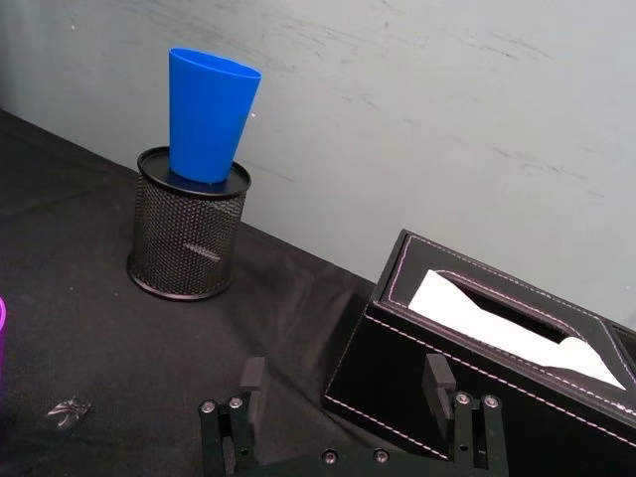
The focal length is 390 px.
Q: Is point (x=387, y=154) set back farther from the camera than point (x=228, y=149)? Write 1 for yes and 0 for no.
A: 1
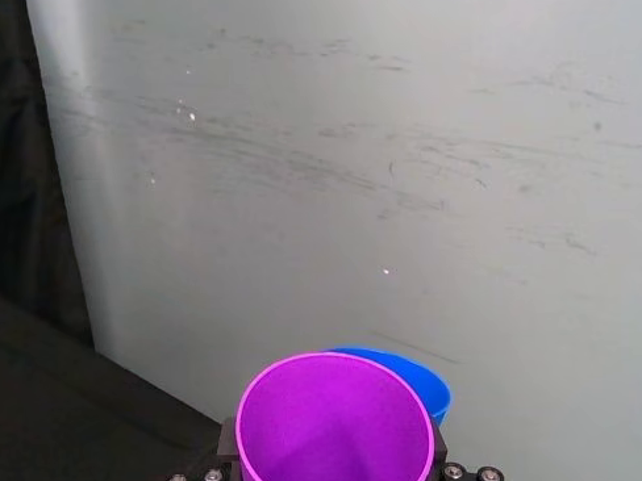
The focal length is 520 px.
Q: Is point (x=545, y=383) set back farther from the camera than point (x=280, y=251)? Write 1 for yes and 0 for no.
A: 0
